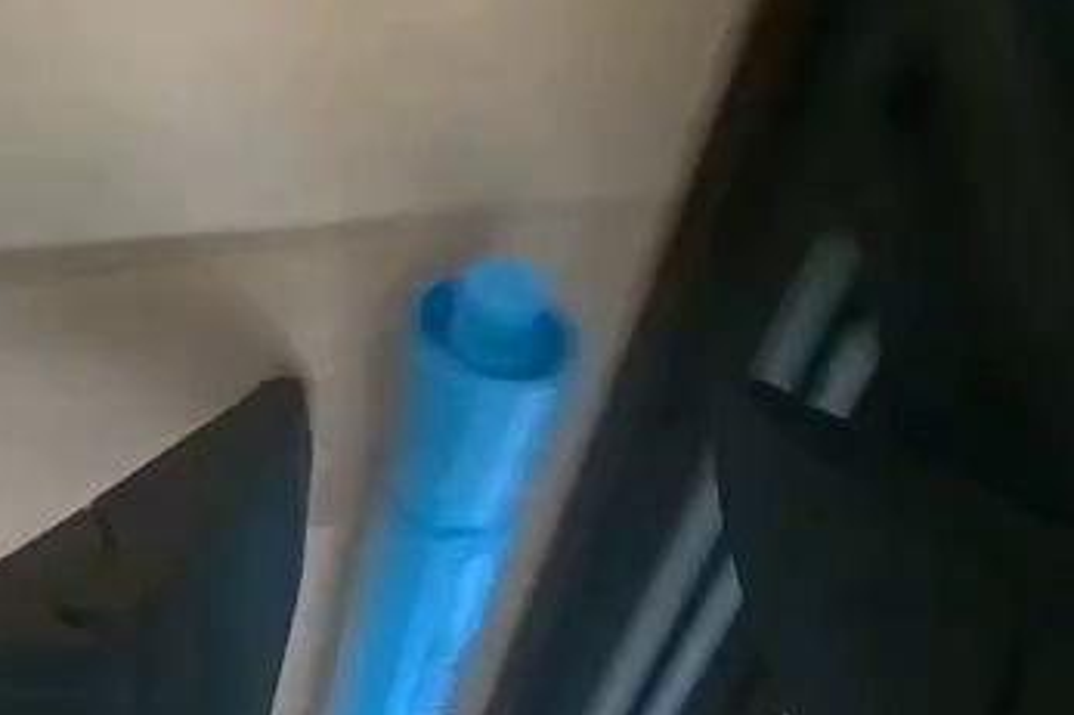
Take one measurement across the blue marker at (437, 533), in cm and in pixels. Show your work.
Real size ~ 1.6 cm
Edges: (375, 520), (505, 548)
Size in the image = sqrt((505 - 375)**2 + (548 - 520)**2) = 133 px
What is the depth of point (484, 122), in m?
0.10
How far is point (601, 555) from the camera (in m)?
0.15
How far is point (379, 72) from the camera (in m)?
0.09
